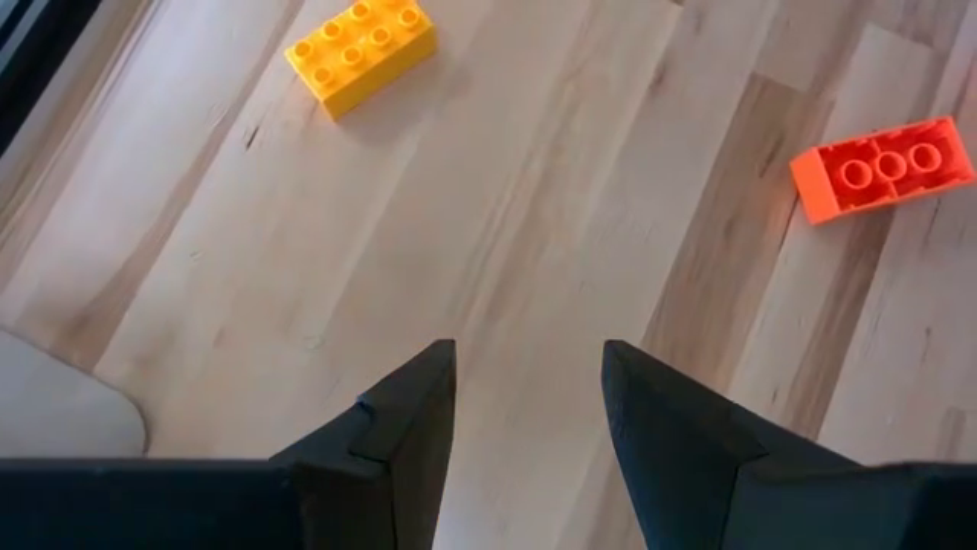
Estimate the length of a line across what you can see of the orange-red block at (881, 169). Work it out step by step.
Physical size: about 3.3 cm
Edges: (871, 133), (891, 204)
Size in the image = sqrt((891 - 871)^2 + (204 - 133)^2) = 74 px
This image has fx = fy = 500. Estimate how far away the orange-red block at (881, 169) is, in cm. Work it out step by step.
Depth = focal length * physical size / size in the image = 500 * 3.3 / 74 = 22.3 cm
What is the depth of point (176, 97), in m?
0.248
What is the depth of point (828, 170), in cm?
21.8
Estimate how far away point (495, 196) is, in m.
0.239
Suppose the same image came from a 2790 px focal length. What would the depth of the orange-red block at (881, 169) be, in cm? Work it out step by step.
Depth = focal length * physical size / size in the image = 2790 * 3.3 / 74 = 124.4 cm
